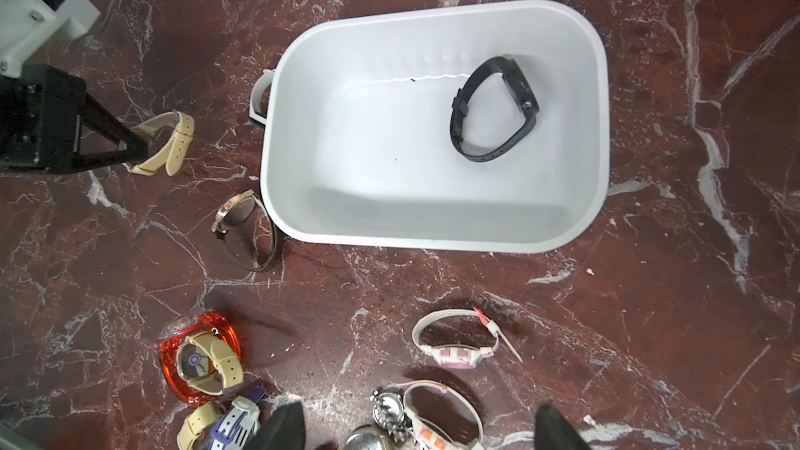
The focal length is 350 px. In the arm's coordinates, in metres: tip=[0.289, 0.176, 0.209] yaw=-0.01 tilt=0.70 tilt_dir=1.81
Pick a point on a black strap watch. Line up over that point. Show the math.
Black strap watch: pixel (500, 64)
Spot straight below the gripper: (461, 347)
Offset right in the picture ≈ 0.036 m
Offset up in the picture ≈ 0.198 m
Picture right, in the arm's axes = (cos(yaw), sin(yaw)) = (cos(-0.01), sin(-0.01)) = (1.000, -0.010)
Picture up, in the arm's axes = (-sin(yaw), cos(yaw)) = (0.010, 1.000)
Move = offset right × picture right + offset up × picture up = 0.036 × (1.000, -0.010) + 0.198 × (0.010, 1.000) = (0.038, 0.198) m
Goal = tip + move = (0.289, 0.176) + (0.038, 0.198) = (0.327, 0.374) m
Length of the move = √(0.038² + 0.198²) = 0.202 m
Lined up to begin with (within 0.02 m)? 0.202 ≥ 0.02, so no
